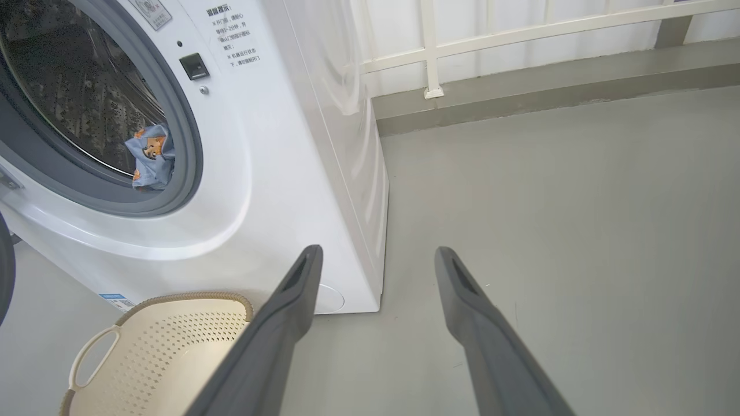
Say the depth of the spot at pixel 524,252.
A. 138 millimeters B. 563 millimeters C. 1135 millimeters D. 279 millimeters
B.

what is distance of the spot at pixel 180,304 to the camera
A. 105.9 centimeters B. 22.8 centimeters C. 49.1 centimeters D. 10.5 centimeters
C.

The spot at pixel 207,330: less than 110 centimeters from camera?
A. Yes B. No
A.

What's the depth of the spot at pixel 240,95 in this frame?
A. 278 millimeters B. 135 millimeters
A.

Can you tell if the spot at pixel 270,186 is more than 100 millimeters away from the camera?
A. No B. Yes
B.

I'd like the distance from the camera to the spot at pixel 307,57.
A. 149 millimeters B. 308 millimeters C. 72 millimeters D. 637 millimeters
B.

